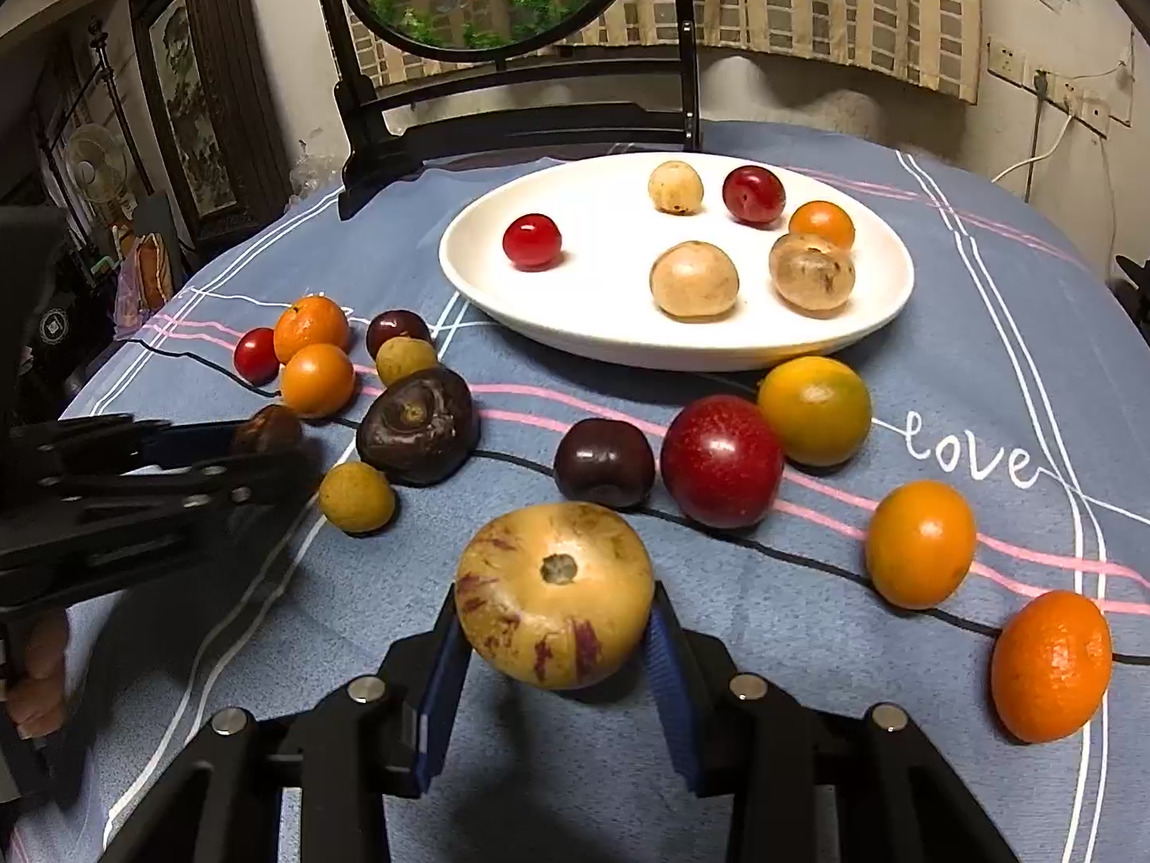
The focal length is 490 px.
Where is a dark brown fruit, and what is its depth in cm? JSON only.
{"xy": [603, 461], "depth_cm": 14.8}
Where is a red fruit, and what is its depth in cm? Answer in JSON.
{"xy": [722, 458], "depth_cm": 13.0}
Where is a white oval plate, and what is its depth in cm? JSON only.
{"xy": [590, 307], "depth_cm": 22.6}
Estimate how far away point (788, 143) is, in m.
0.370
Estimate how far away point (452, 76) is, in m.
0.879
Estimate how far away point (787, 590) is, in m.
0.131
